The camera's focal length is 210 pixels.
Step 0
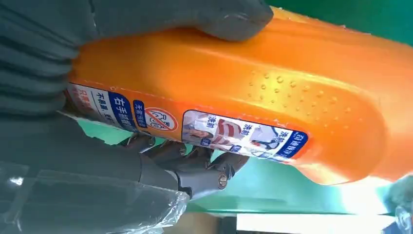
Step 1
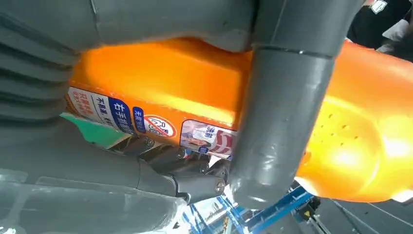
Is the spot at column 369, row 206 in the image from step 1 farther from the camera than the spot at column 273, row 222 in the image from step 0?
Yes
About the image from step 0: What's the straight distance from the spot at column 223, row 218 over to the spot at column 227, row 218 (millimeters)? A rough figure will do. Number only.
20
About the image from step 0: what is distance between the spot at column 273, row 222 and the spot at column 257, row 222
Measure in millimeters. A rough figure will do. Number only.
50
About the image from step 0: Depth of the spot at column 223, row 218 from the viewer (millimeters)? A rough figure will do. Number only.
859
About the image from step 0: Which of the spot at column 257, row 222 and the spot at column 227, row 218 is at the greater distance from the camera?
spot at column 227, row 218
